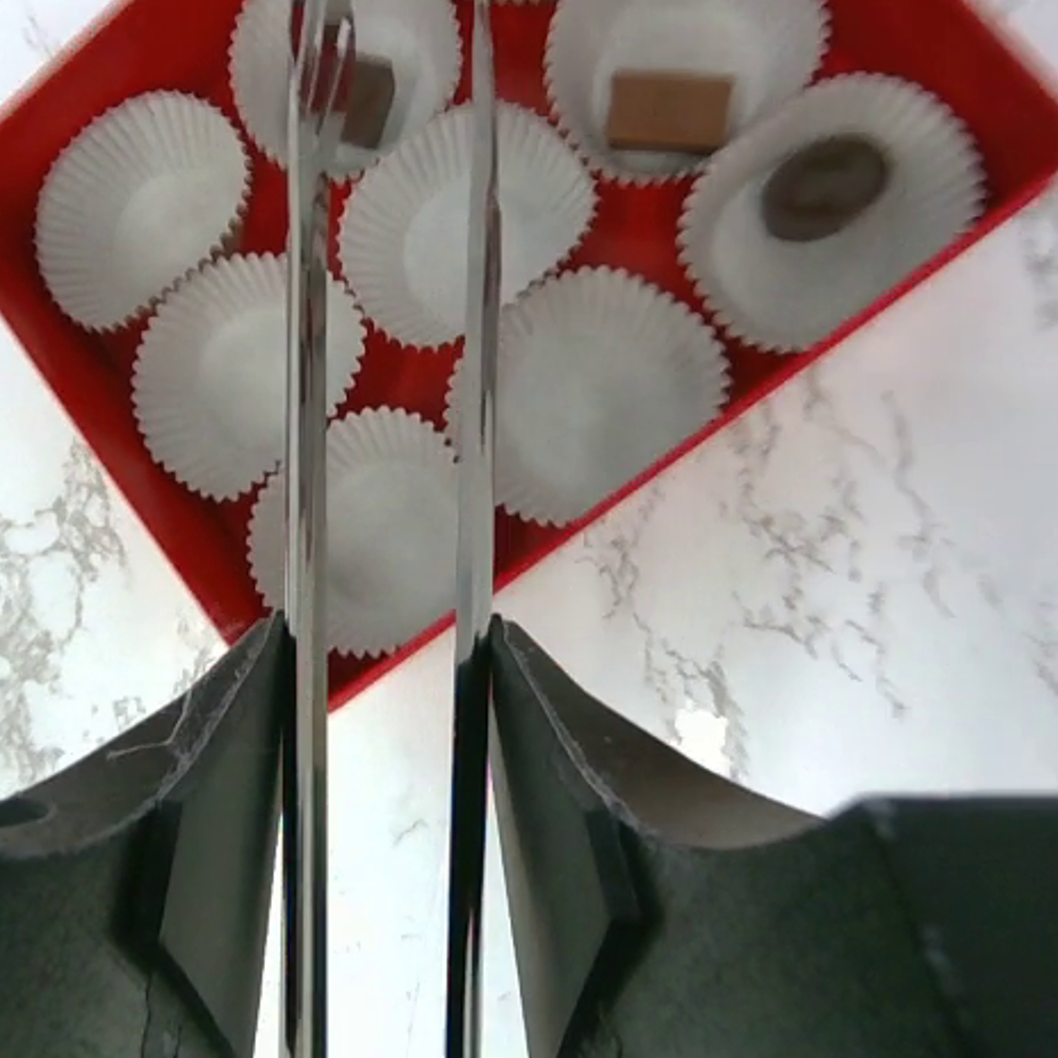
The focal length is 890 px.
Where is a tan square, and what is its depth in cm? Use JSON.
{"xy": [669, 108], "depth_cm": 26.3}
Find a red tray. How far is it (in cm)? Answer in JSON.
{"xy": [49, 290], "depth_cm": 29.4}
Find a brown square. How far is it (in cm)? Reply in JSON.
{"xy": [372, 99], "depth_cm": 28.0}
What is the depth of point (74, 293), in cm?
29.3
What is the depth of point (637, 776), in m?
0.08
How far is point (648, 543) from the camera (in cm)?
28.4
